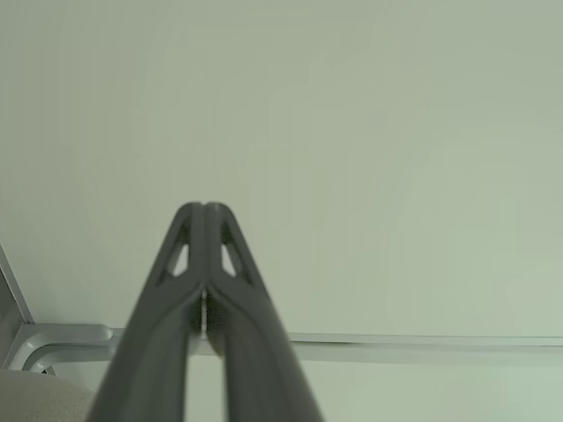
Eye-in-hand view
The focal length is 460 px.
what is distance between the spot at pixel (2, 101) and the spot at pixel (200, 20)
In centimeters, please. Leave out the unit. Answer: 28.9
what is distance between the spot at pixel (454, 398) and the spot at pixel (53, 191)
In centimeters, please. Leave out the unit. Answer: 82.0
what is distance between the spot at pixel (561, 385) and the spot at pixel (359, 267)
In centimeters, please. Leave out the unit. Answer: 46.8
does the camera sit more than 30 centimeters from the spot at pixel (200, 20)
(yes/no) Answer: Yes.
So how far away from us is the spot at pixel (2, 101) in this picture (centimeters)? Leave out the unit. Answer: 54.9
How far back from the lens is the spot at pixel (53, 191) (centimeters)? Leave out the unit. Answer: 64.1
